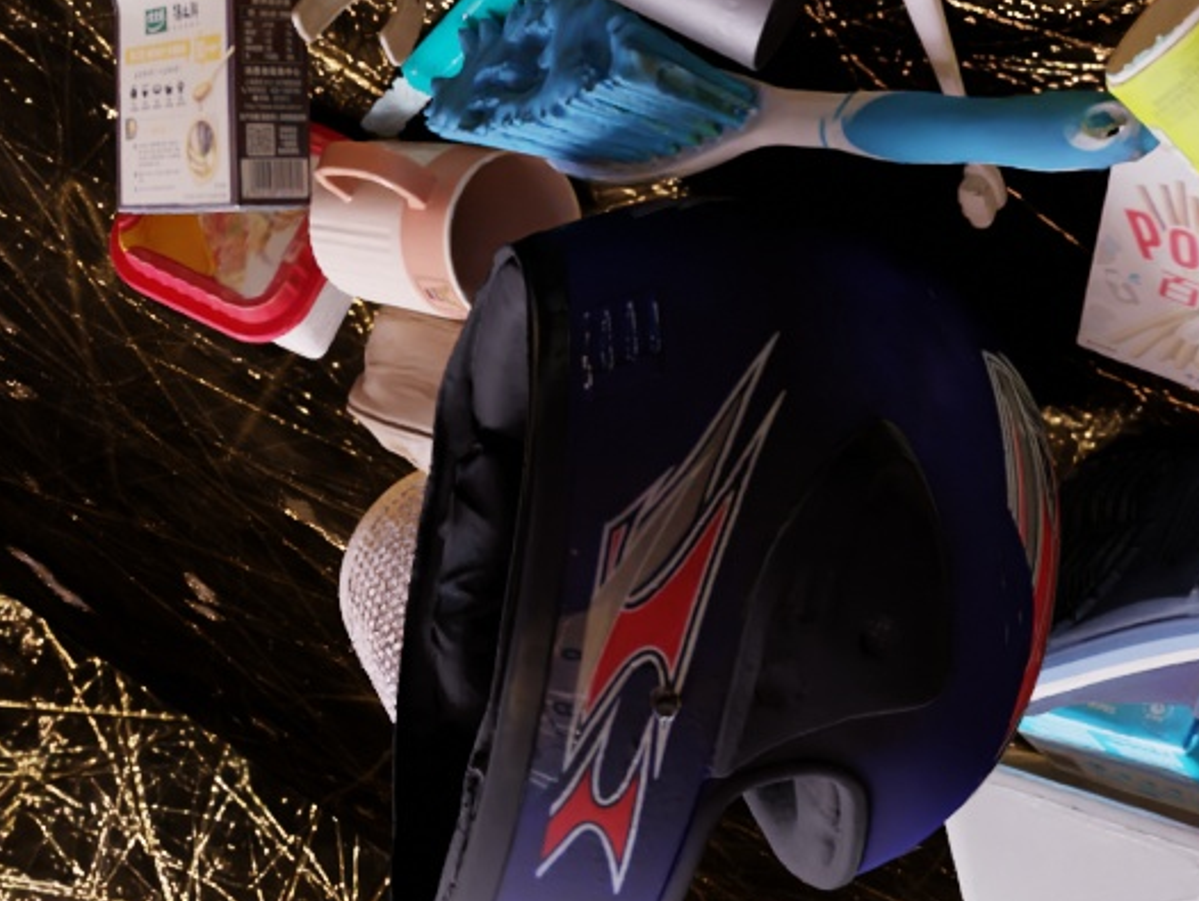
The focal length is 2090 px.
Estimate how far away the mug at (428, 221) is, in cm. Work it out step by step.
Edge pixels: (312, 180), (580, 217)
True size ≈ 12.6 cm
Size in the image = √((580 - 312)² + (217 - 180)²) = 271 px
Depth = focal length × true size / size in the image = 2090 × 12.6 / 271 = 97.2 cm
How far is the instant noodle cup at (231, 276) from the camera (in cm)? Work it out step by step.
Edge pixels: (109, 235), (353, 300)
True size ≈ 13.2 cm
Size in the image = √((353 - 109)² + (300 - 235)²) = 253 px
Depth = focal length × true size / size in the image = 2090 × 13.2 / 253 = 109.0 cm
